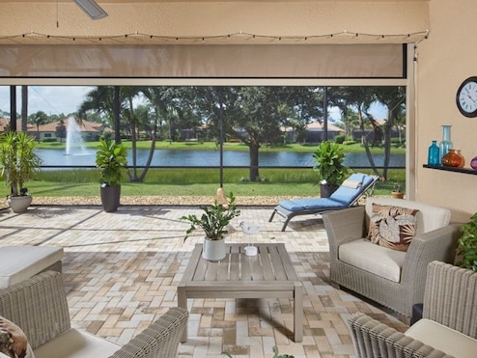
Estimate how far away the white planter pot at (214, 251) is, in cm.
306.2
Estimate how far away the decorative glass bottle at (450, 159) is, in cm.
405.9
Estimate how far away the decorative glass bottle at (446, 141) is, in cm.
423.8
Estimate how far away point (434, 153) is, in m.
4.367
